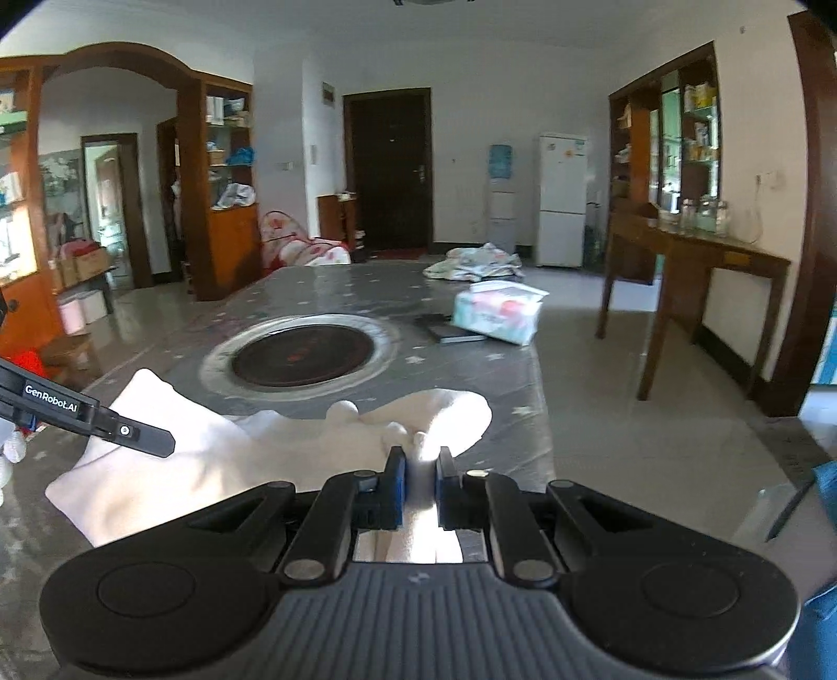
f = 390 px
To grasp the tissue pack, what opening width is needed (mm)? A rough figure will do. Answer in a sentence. Side to side, the width of the tissue pack is about 87 millimeters.
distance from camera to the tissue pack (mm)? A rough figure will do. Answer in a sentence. From the lens, the tissue pack is about 560 millimeters away.
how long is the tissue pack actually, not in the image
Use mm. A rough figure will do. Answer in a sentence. The estimate for the length of the tissue pack is 126 millimeters.
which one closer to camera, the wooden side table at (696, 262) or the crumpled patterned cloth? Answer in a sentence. Of the wooden side table and the crumpled patterned cloth, the camera is closer to the crumpled patterned cloth.
